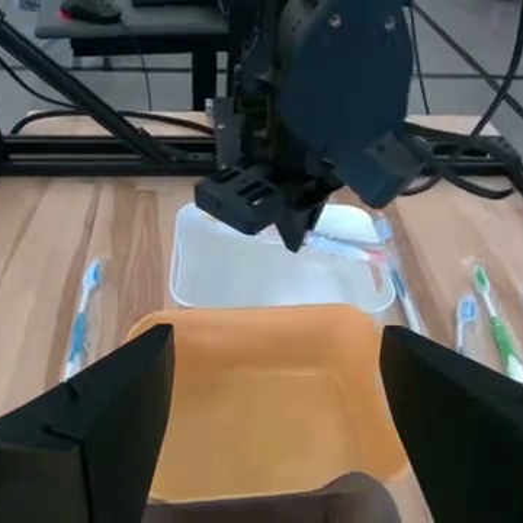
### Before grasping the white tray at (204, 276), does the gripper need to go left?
yes

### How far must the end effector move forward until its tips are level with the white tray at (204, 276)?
about 37.5cm

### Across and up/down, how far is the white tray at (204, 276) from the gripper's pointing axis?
left 4.2cm / down 13.6cm

